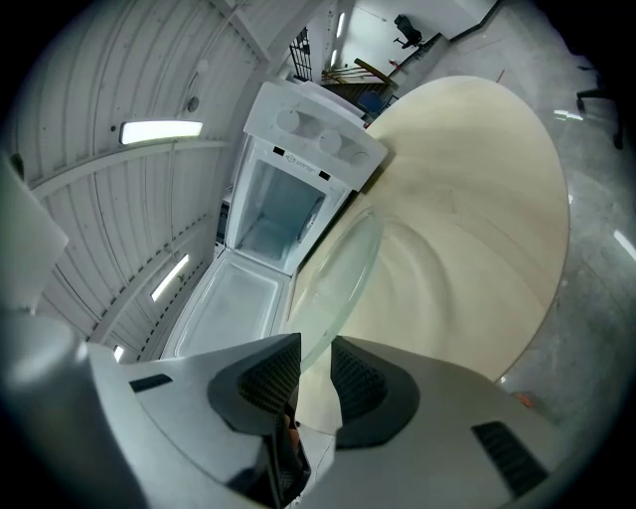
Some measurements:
pixel [241, 352] observed depth: 71 mm
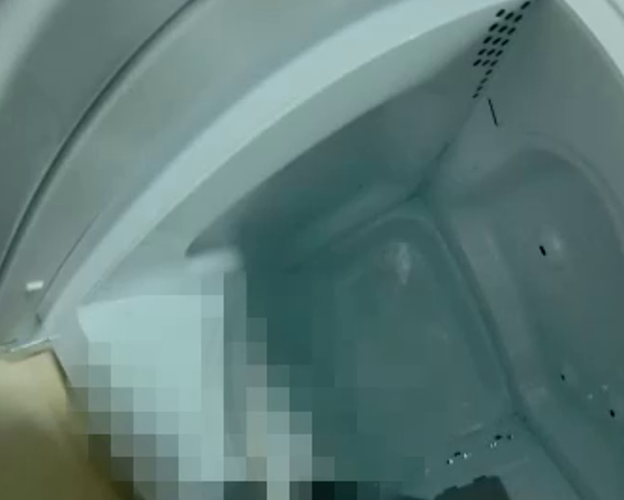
pixel [463, 393] observed depth: 287 mm
